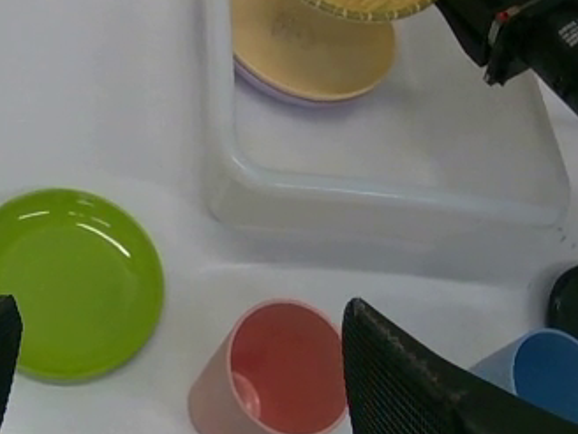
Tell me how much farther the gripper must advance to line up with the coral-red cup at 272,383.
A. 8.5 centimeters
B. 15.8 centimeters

B

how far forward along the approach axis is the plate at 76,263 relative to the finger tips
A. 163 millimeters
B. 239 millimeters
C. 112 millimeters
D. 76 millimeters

B

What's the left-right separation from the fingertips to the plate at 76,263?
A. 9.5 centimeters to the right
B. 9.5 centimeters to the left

B

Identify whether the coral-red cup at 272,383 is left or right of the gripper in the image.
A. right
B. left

A

